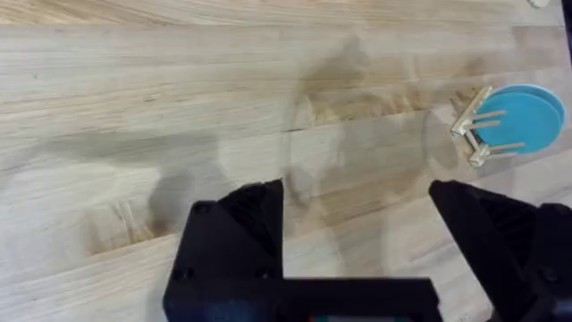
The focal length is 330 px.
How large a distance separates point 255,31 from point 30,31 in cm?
23.1

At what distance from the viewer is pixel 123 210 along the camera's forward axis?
13.17 inches

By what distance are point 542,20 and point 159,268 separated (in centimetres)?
87.7

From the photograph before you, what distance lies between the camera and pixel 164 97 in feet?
1.18

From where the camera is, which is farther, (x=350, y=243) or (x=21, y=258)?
(x=350, y=243)

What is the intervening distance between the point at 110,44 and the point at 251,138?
0.18 metres

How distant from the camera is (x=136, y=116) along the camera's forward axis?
0.34m

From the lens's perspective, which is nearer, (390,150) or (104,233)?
(104,233)

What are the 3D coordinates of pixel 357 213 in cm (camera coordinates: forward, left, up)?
(46.0, -10.5, -6.9)

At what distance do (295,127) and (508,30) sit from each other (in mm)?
528

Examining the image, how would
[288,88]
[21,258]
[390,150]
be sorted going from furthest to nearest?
[390,150]
[288,88]
[21,258]

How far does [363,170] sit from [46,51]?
395 mm

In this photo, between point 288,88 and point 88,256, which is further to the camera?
point 288,88

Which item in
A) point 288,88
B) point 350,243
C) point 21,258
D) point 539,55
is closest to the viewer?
point 21,258

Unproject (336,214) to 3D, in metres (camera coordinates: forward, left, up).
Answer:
(0.444, -0.072, -0.068)

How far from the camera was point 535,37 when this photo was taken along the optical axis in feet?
2.24

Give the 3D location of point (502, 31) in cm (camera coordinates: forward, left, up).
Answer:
(63.3, -42.7, 25.8)

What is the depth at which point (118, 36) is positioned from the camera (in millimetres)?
342

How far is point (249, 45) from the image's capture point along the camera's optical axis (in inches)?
15.94

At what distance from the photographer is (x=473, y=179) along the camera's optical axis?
1.865 ft

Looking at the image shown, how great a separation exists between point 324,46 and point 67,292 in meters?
0.41

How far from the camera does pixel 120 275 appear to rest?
330 mm

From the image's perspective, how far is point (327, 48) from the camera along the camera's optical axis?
1.490 feet
